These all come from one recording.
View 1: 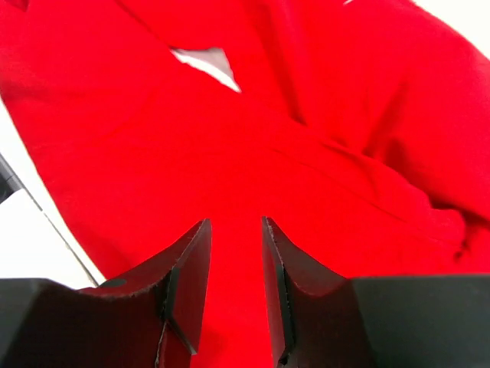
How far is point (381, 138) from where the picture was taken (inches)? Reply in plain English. By my estimate, point (381, 138) is 11.1 inches from the camera.
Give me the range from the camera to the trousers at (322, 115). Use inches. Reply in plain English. The image puts the trousers at (322, 115) at a depth of 11.7 inches.
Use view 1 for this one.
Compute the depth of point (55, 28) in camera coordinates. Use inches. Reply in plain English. Point (55, 28) sits 12.2 inches from the camera.
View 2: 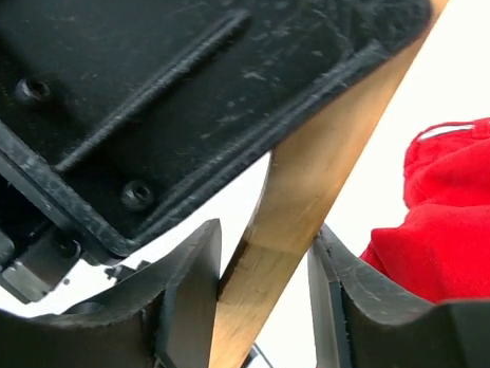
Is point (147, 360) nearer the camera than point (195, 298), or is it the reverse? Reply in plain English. Measured from the camera, the closer of point (147, 360) and point (195, 298) is point (147, 360).
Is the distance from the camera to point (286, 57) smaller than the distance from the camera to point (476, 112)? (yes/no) Yes.
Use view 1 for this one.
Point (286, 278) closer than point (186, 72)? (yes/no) Yes.
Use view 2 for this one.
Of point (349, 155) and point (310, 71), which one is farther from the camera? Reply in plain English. For point (310, 71) versus point (349, 155), the deeper object is point (349, 155).
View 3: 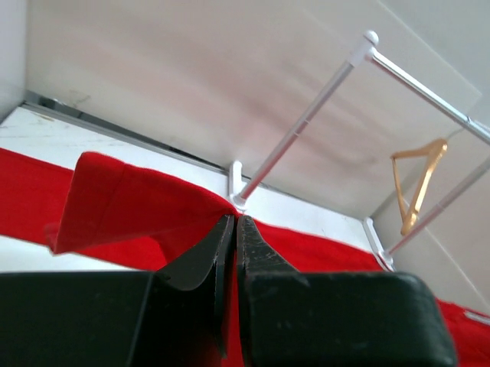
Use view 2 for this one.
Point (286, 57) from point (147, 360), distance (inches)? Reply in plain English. A string stretched from point (286, 57) to point (147, 360) would measure 2.5 inches.
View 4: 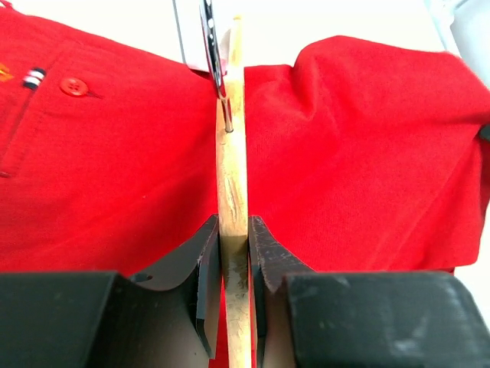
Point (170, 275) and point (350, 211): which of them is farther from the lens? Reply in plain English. Of the two, point (170, 275) and point (350, 211), the farther is point (350, 211).
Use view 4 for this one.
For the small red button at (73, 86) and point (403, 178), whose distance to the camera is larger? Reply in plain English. Of the small red button at (73, 86) and point (403, 178), the one sitting further away is point (403, 178).
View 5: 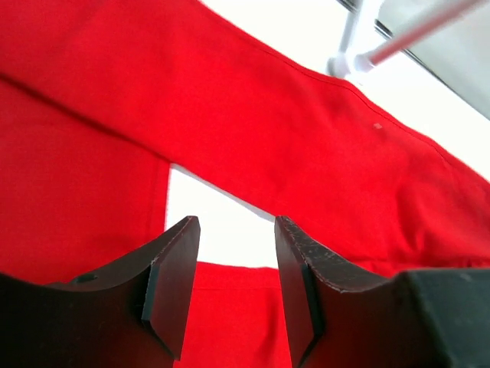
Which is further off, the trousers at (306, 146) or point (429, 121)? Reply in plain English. In terms of distance to the camera, between the trousers at (306, 146) and point (429, 121) the larger belongs to point (429, 121).
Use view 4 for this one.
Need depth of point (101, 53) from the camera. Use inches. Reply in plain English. The distance between the lens and point (101, 53) is 9.2 inches.
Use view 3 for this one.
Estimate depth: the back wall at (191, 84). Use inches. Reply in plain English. The distance between the lens and the back wall at (191, 84) is 29.2 inches.
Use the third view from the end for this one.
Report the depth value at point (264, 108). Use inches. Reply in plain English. The estimated depth of point (264, 108) from the camera is 31.9 inches.
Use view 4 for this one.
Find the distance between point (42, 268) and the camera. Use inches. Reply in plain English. By my estimate, point (42, 268) is 6.9 inches from the camera.
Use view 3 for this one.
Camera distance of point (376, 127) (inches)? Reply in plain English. Point (376, 127) has a depth from the camera of 35.4 inches.
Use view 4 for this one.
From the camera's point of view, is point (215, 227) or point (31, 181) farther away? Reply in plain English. Of the two, point (31, 181) and point (215, 227), the farther is point (31, 181).
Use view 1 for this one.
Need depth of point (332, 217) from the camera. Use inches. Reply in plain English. The depth at point (332, 217) is 9.2 inches.
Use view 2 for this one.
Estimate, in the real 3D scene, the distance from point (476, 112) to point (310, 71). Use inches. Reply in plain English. The distance of point (476, 112) from point (310, 71) is about 15.4 inches.
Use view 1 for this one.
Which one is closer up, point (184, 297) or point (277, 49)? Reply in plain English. Depth-wise, of point (184, 297) and point (277, 49), the nearer is point (184, 297).
